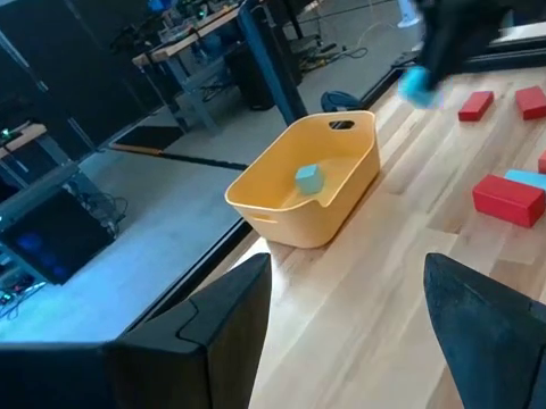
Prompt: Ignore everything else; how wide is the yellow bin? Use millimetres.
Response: approx. 216 millimeters

